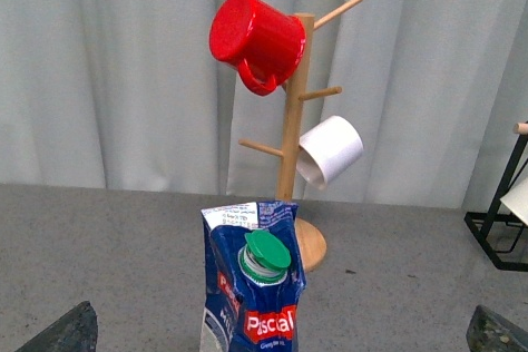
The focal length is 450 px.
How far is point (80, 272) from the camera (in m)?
0.549
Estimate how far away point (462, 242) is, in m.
0.653
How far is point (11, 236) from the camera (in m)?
0.603
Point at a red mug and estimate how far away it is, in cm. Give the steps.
Pixel: (258, 40)
Opposite edges: (212, 23), (296, 65)
Size in pixels = sqrt((296 - 212)^2 + (65 - 23)^2) = 94 px
Real size ≈ 9.1 cm
Distance from the camera = focal length * real size / size in pixels = 450 * 9.1 / 94 = 43.6 cm
